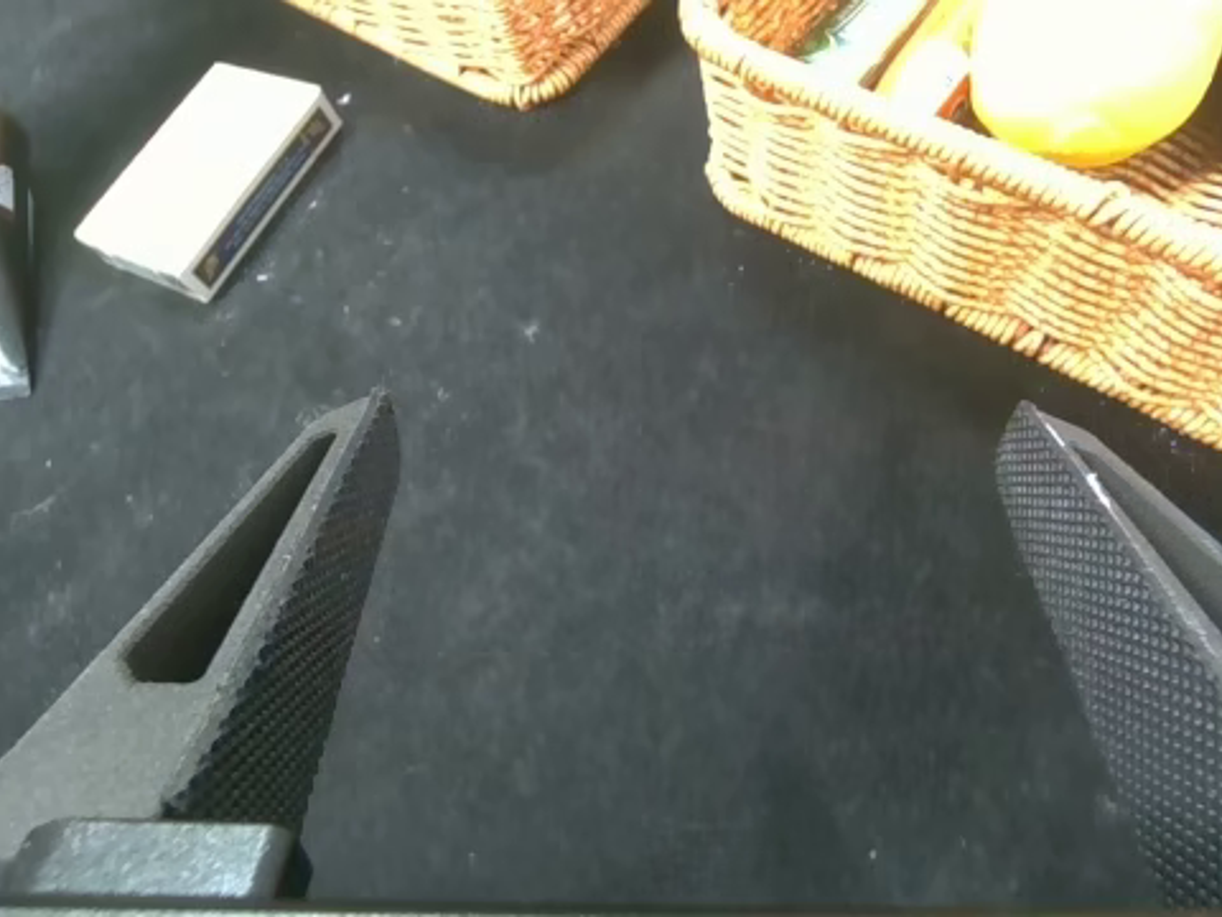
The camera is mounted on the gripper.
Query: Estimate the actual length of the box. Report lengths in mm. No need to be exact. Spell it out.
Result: ninety-seven millimetres
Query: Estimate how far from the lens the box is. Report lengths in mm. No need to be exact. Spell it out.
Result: three hundred fourteen millimetres
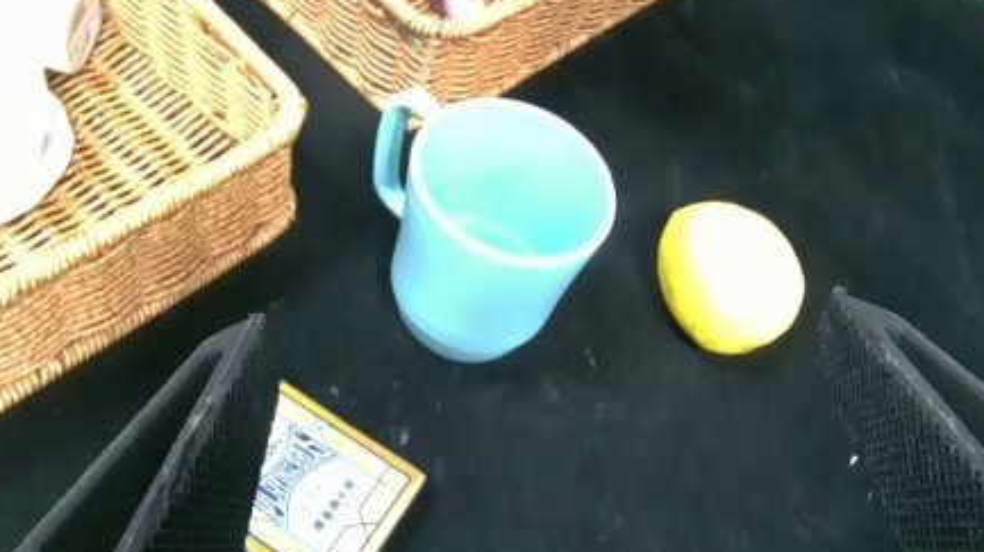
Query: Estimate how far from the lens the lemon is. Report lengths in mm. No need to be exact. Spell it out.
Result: three hundred forty-five millimetres
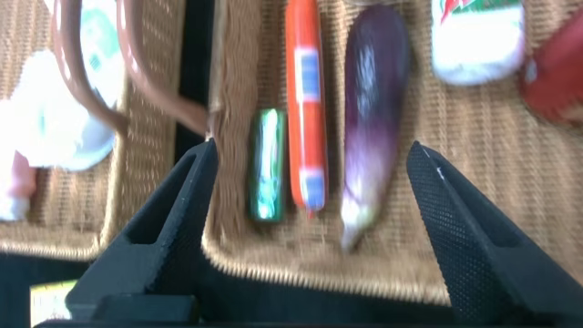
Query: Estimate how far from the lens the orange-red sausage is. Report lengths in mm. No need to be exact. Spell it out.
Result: two hundred seventeen millimetres
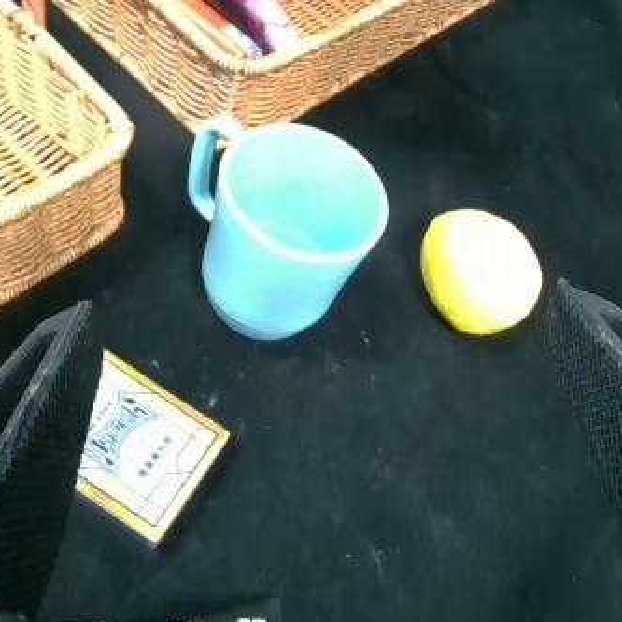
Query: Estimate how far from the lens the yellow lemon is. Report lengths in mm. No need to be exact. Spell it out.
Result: three hundred forty-five millimetres
